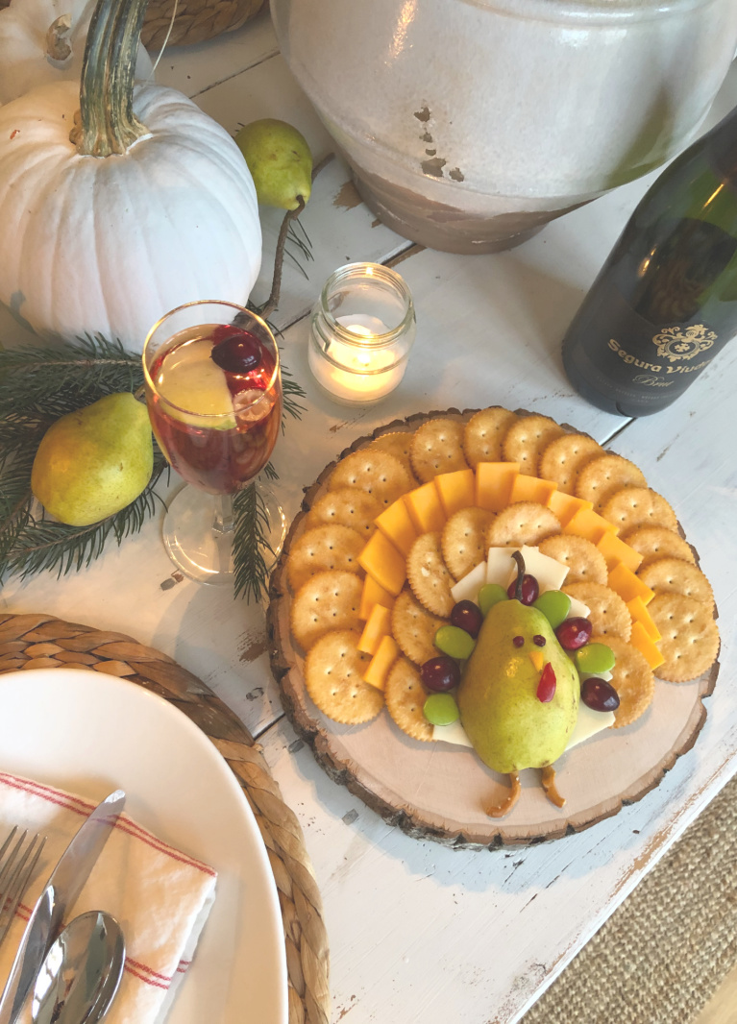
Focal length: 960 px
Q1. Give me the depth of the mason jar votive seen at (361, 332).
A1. That's 56.4 cm.

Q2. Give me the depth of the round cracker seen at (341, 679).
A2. That's 48.9 cm.

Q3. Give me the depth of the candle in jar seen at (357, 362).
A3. That's 56.7 cm.

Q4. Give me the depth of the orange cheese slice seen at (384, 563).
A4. That's 51.4 cm.

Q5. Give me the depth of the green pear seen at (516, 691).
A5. That's 45.4 cm.

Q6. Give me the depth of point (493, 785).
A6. That's 48.4 cm.

